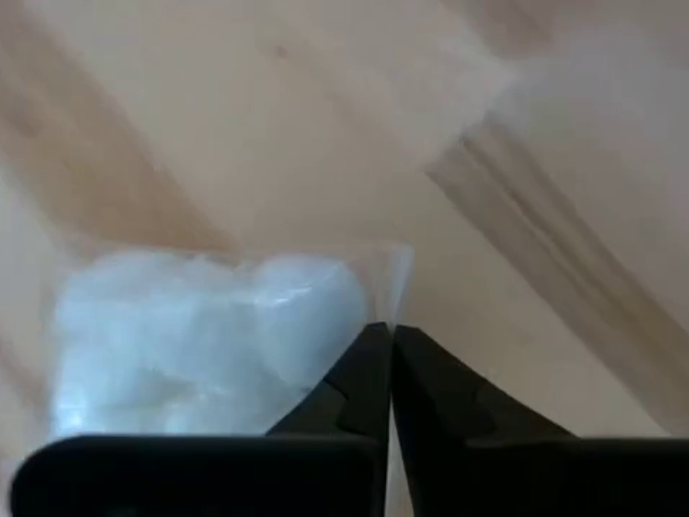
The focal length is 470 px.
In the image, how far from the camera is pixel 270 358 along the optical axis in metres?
0.12

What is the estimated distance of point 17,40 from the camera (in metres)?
0.14

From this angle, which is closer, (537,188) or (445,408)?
(445,408)

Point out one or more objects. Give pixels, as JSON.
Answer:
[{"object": "clear-wrapped white lumpy packet", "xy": [203, 338]}]

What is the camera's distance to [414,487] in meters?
0.08

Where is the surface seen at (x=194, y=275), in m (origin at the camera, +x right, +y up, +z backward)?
(-0.041, -0.005, -0.126)

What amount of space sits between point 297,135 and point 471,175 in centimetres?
4.5

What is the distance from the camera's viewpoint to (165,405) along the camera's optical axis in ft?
0.43

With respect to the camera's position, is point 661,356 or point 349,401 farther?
point 661,356

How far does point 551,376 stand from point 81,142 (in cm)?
14.2

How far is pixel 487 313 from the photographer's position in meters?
0.11

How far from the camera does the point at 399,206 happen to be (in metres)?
0.12

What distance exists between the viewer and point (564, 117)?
0.11 m

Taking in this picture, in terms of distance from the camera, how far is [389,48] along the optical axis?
11.5 cm

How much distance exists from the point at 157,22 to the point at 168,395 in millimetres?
103

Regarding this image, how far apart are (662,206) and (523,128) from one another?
0.04 m

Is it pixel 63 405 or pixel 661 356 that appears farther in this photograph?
pixel 63 405

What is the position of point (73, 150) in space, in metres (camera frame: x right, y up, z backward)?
(-0.078, 0.031, -0.133)
